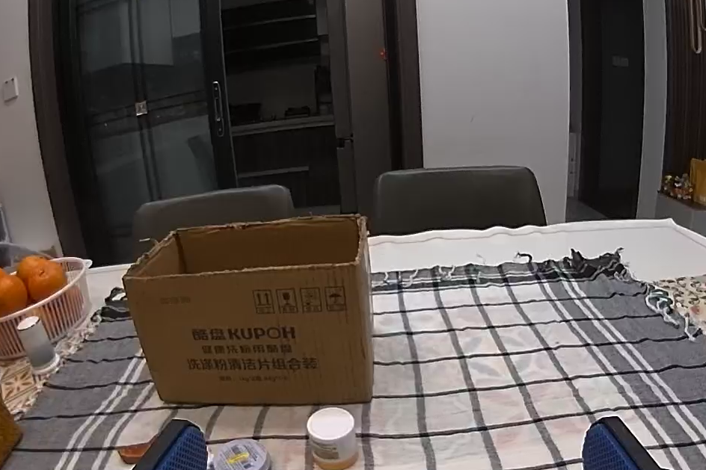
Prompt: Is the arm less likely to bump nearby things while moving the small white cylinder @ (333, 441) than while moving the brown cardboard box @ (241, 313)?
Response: yes

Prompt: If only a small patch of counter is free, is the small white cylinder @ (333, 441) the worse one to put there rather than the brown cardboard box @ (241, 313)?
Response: no

